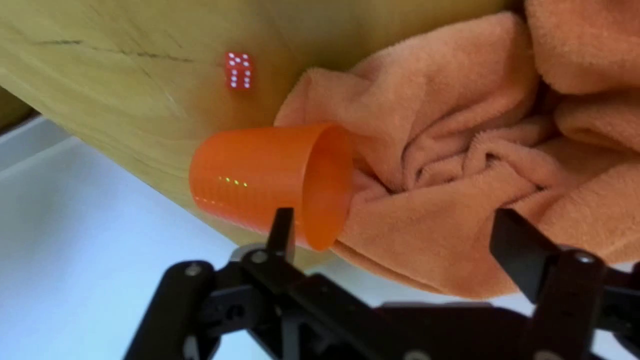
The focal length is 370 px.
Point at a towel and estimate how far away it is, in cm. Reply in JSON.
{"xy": [450, 100], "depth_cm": 23.4}
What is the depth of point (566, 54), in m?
0.185
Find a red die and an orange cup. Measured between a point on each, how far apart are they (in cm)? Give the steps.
Red die: at (238, 70), depth ≈ 20.0 cm
Orange cup: at (250, 169), depth ≈ 19.8 cm
Difference in the image plane ≈ 5.4 cm
Depth difference = 20.0 - 19.8 = 0.2 cm
Straight-line distance = √(difference in the image plane² + depth difference²) = √(5.4² + 0.2²) = 5.4 cm
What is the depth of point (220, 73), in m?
0.217
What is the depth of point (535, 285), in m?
0.128
